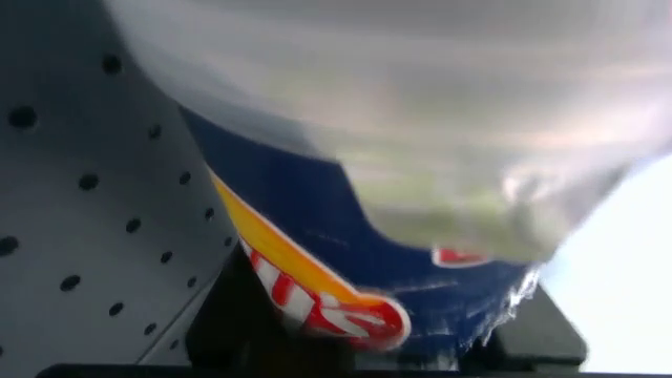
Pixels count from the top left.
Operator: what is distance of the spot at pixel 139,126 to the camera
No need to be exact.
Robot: 10 centimeters from the camera.
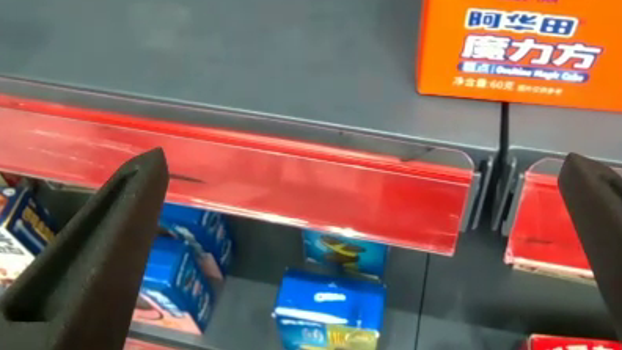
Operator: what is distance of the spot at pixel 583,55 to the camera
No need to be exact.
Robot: 19 centimeters from the camera.
